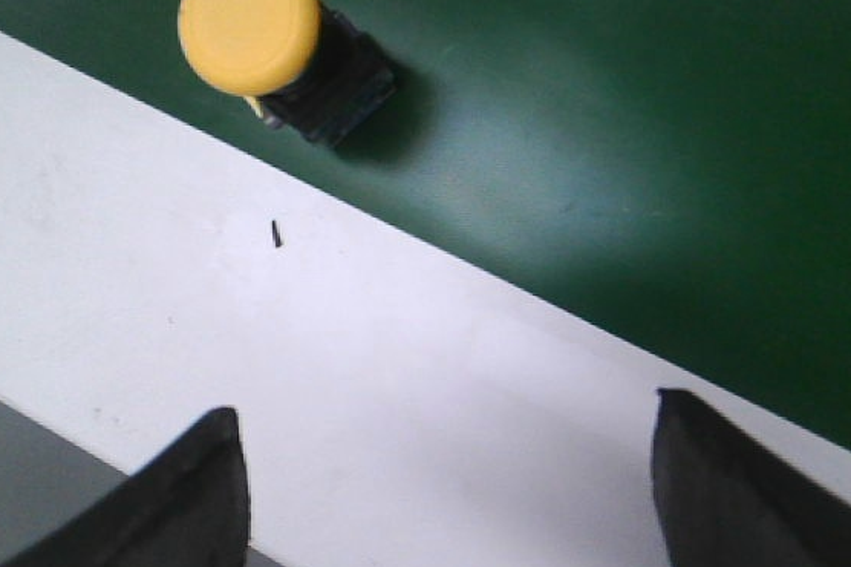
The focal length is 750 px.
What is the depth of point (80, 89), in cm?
37.0
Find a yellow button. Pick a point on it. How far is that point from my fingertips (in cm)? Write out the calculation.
Where the fingertips would meet: at (461, 458), depth ≈ 11.7 cm
Yellow button: at (251, 9), depth ≈ 18.8 cm
Forward = object depth − fingertip depth = 18.8 − 11.7 = 7.1 cm
Right of the fingertips ≈ -5.0 cm
Down from the fingertips ≈ -9.2 cm
Distance = √(forward² + right² + down²) = √(7.1² + (-5.0)² + (-9.2)²) = 12.7 cm
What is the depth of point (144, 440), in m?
0.355
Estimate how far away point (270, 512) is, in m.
0.339
